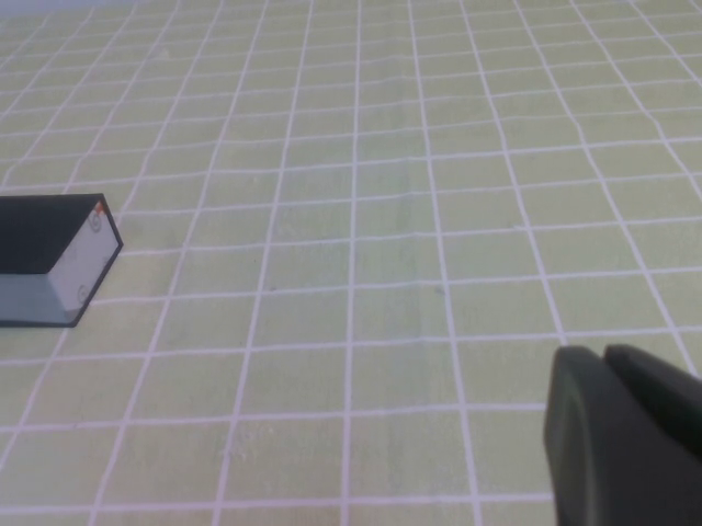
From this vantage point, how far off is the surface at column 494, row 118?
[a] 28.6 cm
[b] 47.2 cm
[b] 47.2 cm
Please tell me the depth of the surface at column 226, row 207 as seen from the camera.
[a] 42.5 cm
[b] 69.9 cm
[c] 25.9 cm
[a] 42.5 cm
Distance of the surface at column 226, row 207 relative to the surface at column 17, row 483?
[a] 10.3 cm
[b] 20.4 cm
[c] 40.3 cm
[b] 20.4 cm
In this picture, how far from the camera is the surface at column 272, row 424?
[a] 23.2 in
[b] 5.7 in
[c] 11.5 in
[c] 11.5 in
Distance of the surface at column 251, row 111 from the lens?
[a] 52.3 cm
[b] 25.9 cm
[a] 52.3 cm
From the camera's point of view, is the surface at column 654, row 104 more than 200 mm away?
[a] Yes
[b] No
[a] Yes
